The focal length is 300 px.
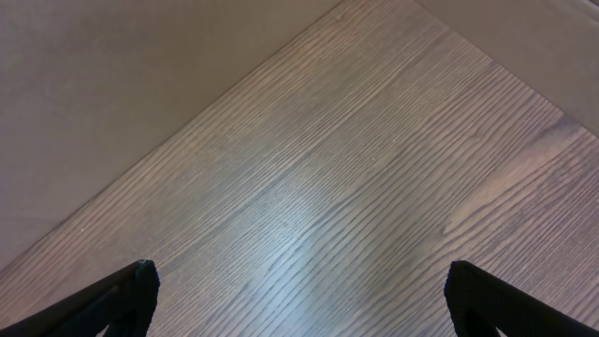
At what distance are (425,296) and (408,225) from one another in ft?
0.301

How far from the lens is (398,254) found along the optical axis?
1.333ft

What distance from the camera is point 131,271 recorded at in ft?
0.271

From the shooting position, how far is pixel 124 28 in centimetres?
30.7

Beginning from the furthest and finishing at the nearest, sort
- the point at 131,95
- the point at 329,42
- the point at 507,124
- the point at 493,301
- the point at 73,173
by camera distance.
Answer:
the point at 329,42 → the point at 507,124 → the point at 73,173 → the point at 131,95 → the point at 493,301

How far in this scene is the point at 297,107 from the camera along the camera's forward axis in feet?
1.577

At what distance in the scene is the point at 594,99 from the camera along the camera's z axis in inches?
15.79

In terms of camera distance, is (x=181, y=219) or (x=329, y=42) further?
(x=329, y=42)

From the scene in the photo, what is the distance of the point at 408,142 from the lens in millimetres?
448

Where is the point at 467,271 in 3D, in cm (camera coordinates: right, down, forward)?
(4.7, 2.9, 8.4)

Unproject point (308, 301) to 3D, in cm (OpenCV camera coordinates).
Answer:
(1.5, 17.8, 40.0)

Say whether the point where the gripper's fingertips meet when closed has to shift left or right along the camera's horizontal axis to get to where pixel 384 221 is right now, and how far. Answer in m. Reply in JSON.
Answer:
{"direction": "right", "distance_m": 0.121}

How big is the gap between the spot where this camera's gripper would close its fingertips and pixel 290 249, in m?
0.336

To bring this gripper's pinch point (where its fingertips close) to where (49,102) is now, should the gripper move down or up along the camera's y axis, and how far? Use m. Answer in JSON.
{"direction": "up", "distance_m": 0.102}

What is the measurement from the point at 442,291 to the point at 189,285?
338 millimetres

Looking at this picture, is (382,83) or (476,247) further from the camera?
(382,83)

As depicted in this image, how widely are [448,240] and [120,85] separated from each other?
1.500 ft

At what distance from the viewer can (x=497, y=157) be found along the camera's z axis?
0.429 meters

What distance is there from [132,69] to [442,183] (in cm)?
42.5

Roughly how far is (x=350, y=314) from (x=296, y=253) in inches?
4.10

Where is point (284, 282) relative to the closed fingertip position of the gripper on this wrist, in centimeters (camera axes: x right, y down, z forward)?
(-1.7, 12.1, 31.5)

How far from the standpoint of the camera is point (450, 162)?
43.4 centimetres

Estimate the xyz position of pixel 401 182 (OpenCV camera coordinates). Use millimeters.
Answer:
(149, 21, 433)

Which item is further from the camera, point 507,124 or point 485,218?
point 507,124

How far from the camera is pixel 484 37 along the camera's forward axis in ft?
1.517

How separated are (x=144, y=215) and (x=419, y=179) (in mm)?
408

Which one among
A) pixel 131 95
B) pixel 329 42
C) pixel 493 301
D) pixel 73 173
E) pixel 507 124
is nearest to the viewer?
pixel 493 301
